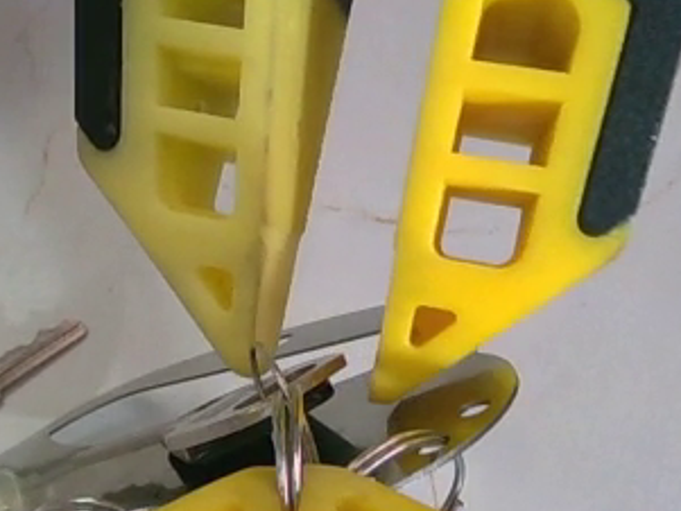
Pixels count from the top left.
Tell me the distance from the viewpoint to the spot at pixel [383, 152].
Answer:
Around 29.4 cm.
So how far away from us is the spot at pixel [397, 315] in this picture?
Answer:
Around 10.8 cm.
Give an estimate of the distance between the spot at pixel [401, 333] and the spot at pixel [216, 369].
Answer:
Around 13.1 cm.
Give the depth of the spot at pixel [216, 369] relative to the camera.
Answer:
Around 23.2 cm.
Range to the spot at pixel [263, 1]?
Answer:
Around 10.0 cm.
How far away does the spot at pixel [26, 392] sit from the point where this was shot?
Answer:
Around 22.0 cm.
